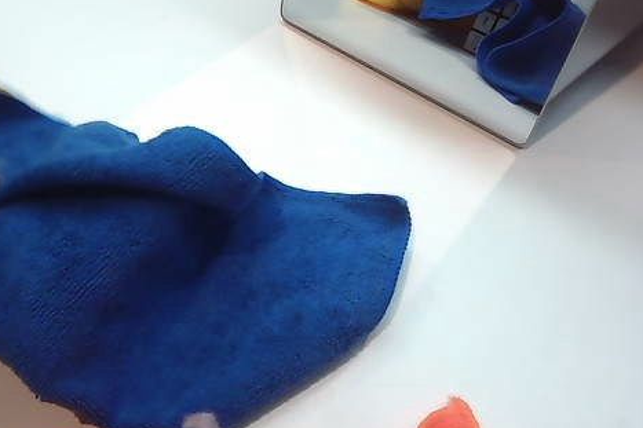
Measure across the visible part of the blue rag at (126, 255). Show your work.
Actual size ≈ 13.1 cm
Edge pixels: (74, 410), (170, 130)
Apparent size = √((170 - 74)² + (410 - 130)²) = 296 px
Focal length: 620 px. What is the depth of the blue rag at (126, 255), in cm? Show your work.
Distance from the camera = focal length × actual size / apparent size = 620 × 13.1 / 296 = 27.4 cm
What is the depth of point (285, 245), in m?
0.329
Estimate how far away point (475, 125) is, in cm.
37.8
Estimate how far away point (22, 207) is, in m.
0.288
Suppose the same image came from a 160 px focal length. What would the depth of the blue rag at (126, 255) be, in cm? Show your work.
Distance from the camera = focal length × actual size / apparent size = 160 × 13.1 / 296 = 7.1 cm
